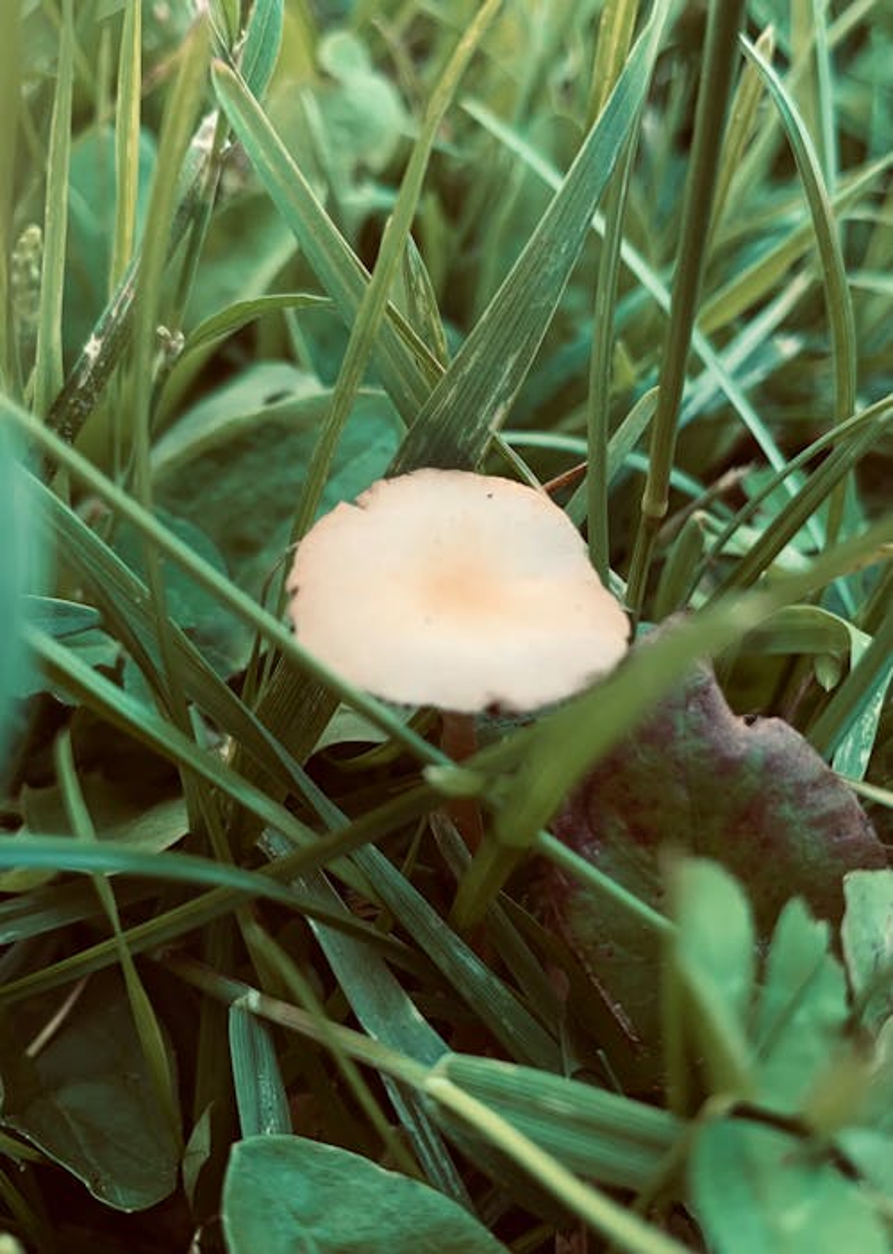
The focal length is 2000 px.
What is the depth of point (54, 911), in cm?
23.1
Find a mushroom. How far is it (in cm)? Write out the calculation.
Pixel: (456, 601)
Edges: (299, 554), (624, 651)
Size in pixels = sqrt((624 - 299)**2 + (651 - 554)**2) = 339 px
Physical size ~ 3.3 cm
Depth = focal length * physical size / size in pixels = 2000 * 3.3 / 339 = 19.5 cm
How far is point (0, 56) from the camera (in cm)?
19.1
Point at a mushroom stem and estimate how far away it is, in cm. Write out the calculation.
Pixel: (459, 754)
Edges: (456, 713), (474, 852)
Size in pixels = sqrt((474 - 456)**2 + (852 - 713)**2) = 140 px
Physical size ~ 1.5 cm
Depth = focal length * physical size / size in pixels = 2000 * 1.5 / 140 = 21.4 cm
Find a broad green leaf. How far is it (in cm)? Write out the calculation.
Pixel: (318, 240)
Edges: (215, 68), (418, 408)
Size in pixels = sqrt((418 - 215)**2 + (408 - 68)**2) = 396 px
Physical size ~ 4.6 cm
Depth = focal length * physical size / size in pixels = 2000 * 4.6 / 396 = 23.2 cm
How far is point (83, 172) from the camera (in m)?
0.322
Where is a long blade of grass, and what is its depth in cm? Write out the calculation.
Pixel: (827, 261)
Edges: (745, 40), (834, 536)
Size in pixels = sqrt((834 - 745)**2 + (536 - 40)**2) = 504 px
Physical size ~ 6.2 cm
Depth = focal length * physical size / size in pixels = 2000 * 6.2 / 504 = 24.6 cm
